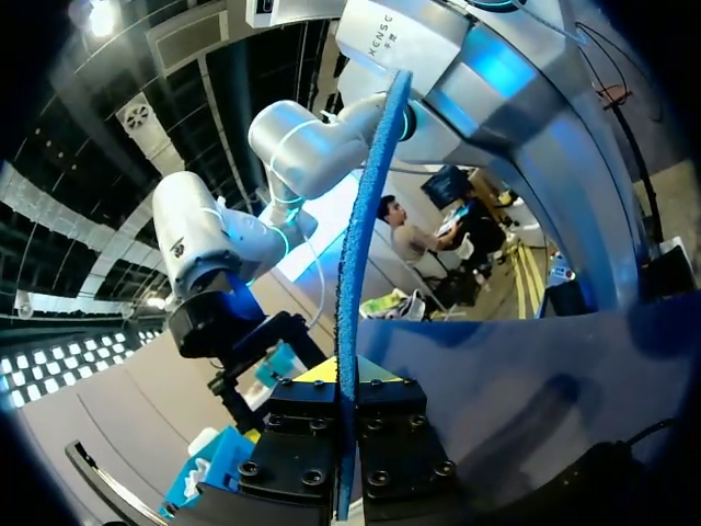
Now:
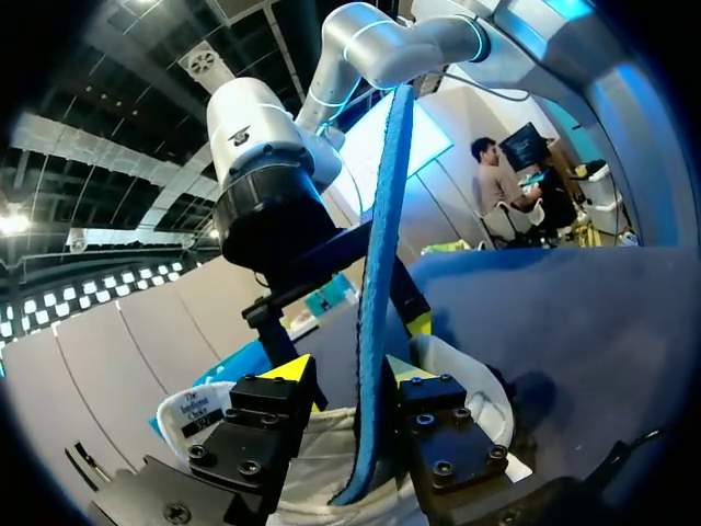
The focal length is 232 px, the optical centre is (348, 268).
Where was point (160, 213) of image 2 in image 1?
[98, 280]
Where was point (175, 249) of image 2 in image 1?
[116, 319]
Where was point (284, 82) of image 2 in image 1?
[212, 138]
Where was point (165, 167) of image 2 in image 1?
[101, 230]
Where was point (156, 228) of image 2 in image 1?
[95, 296]
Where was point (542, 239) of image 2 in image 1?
[475, 270]
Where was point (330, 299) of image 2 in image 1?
[279, 370]
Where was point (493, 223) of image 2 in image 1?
[423, 266]
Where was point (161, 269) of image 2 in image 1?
[105, 340]
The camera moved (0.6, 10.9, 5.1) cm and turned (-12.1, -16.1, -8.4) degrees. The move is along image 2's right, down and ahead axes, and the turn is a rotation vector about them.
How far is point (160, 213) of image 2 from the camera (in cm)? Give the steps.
Match in image 1: (98, 280)
Lens distortion: too large to triangulate
Estimated depth ≈ 382.0 cm
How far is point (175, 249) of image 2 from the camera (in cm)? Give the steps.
Match in image 1: (116, 319)
Lens distortion: too large to triangulate
Estimated depth ≈ 539.0 cm
